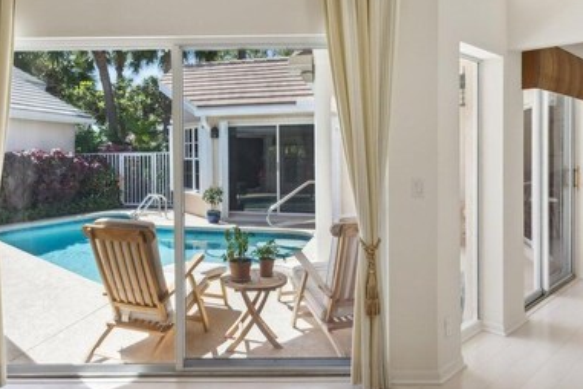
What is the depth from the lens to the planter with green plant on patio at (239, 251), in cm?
379.9
